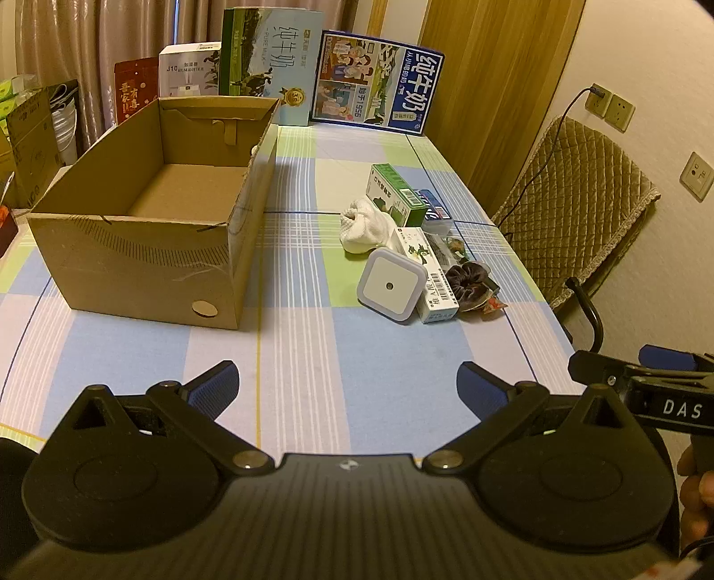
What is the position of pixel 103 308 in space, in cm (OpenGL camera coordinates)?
(-25.5, -2.6, -27.8)

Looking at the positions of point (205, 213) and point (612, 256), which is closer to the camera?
point (205, 213)

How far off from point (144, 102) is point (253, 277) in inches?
21.53

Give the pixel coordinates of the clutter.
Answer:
(404, 249)

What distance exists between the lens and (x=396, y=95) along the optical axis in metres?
0.683

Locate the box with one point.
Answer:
(151, 214)

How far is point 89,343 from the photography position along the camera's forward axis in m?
0.260

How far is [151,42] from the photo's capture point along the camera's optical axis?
3.369 feet

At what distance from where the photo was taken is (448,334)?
0.358 metres

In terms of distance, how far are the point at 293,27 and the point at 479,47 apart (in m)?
0.510

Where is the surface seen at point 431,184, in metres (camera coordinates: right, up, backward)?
(0.155, 0.186, -0.598)

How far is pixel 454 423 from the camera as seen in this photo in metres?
0.283

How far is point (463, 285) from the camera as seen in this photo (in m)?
0.379

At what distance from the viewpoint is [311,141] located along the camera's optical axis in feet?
2.091

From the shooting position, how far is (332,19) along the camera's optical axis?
3.853ft

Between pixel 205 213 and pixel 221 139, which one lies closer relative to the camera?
pixel 205 213

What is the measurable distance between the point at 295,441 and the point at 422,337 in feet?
0.566

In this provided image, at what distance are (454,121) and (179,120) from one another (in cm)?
73.7

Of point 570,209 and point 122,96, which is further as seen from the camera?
point 570,209
